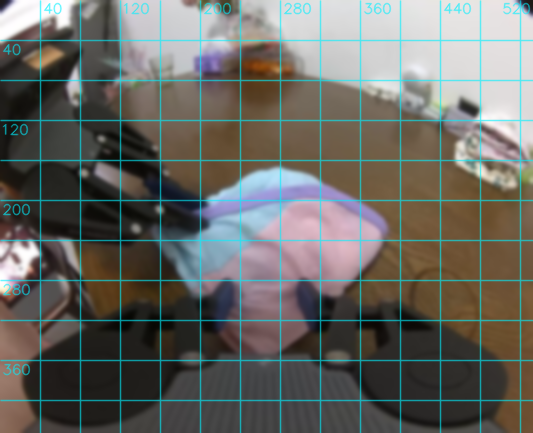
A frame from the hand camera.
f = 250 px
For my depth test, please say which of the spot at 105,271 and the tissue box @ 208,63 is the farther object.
The tissue box @ 208,63
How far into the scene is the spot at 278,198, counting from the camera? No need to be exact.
18 centimetres
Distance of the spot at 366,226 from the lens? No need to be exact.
18 centimetres
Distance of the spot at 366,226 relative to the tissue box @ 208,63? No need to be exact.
80 centimetres
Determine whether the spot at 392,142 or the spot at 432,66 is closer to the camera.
The spot at 392,142
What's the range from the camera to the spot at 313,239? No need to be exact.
16 centimetres
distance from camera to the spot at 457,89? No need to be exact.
40 centimetres
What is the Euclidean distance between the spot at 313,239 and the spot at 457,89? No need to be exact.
59 centimetres
